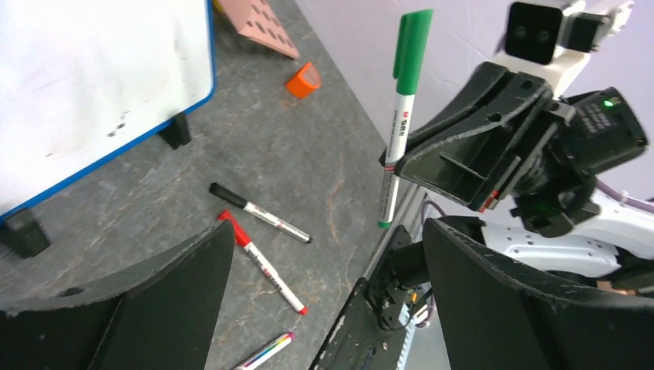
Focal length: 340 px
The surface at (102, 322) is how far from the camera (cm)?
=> Approximately 6.3 centimetres.
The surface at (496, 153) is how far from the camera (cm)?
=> Approximately 23.7 centimetres.
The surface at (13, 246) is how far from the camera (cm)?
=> Approximately 20.7 centimetres.
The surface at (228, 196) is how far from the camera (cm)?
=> Approximately 34.8 centimetres.
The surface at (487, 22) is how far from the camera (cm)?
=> Approximately 61.0 centimetres.
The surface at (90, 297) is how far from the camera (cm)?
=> Approximately 6.8 centimetres.
